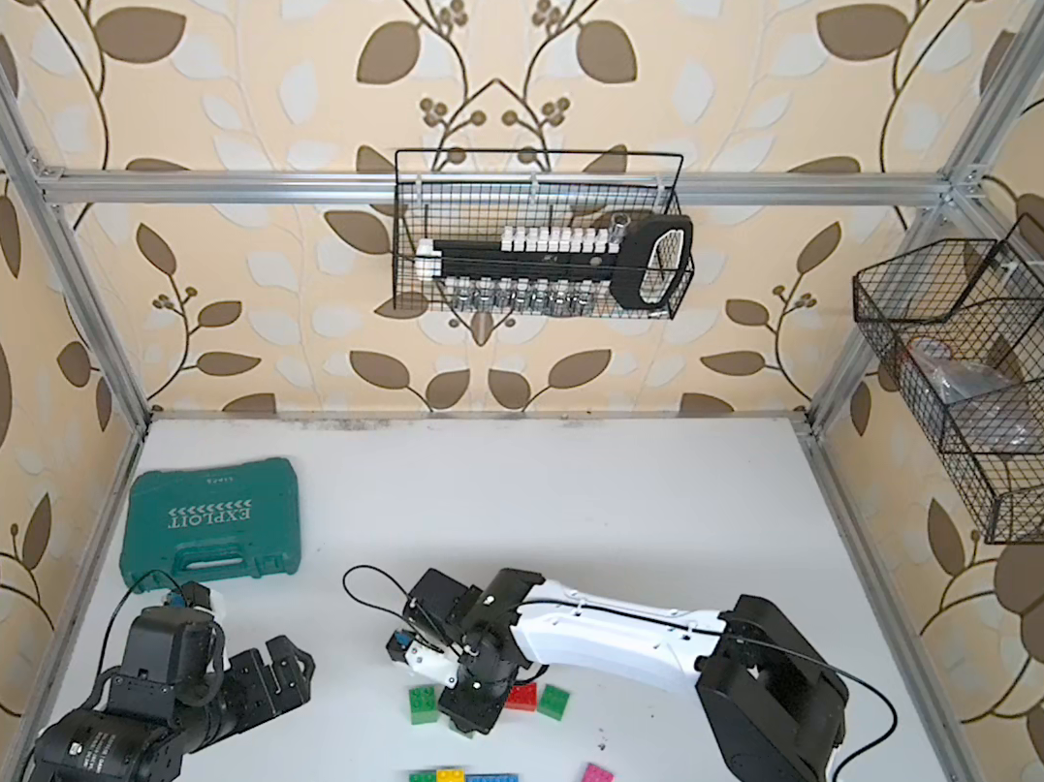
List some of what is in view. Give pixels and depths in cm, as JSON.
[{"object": "green plastic tool case", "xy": [242, 520], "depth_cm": 103.2}]
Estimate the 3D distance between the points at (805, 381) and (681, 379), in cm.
20.7
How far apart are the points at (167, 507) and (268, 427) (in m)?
0.247
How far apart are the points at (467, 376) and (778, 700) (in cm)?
78.9
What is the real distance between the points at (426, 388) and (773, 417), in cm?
60.0
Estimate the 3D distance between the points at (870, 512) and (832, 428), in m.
0.176
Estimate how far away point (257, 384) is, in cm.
120.2
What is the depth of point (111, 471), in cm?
121.6
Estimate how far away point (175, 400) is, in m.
1.247
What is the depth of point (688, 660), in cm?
51.5
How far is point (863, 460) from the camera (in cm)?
117.8
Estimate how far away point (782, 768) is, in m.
0.492
